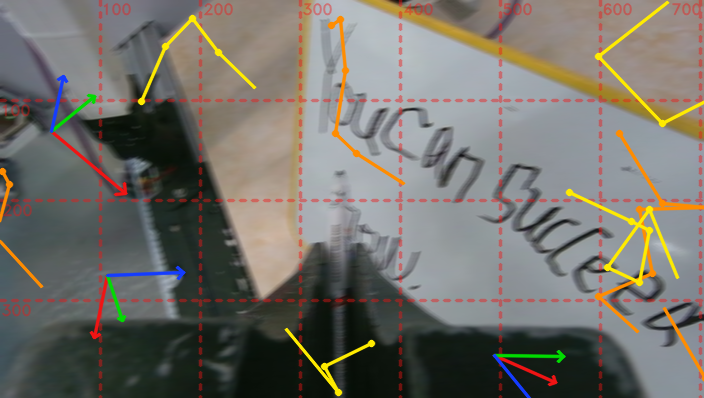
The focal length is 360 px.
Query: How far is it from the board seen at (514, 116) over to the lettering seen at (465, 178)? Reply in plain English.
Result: About 5.2 centimetres.
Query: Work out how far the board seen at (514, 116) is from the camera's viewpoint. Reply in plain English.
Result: Estimated at 20.0 centimetres.
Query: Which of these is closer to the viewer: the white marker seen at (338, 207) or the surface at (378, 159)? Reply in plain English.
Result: The white marker seen at (338, 207) is the nearer one.
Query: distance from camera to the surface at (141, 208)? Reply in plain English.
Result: About 56.3 centimetres from the camera.
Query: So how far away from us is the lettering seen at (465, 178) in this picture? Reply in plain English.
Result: Maybe 23.8 centimetres.
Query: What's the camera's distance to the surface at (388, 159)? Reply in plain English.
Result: Roughly 27.8 centimetres from the viewpoint.
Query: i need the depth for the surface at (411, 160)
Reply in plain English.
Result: About 26.3 centimetres.
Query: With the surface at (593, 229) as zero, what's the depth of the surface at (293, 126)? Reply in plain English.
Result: Close to 31.6 centimetres.
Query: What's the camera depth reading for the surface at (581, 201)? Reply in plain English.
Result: 19.4 centimetres from the camera.
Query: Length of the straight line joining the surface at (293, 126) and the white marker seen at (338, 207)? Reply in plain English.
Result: About 37.5 centimetres, straight-line.
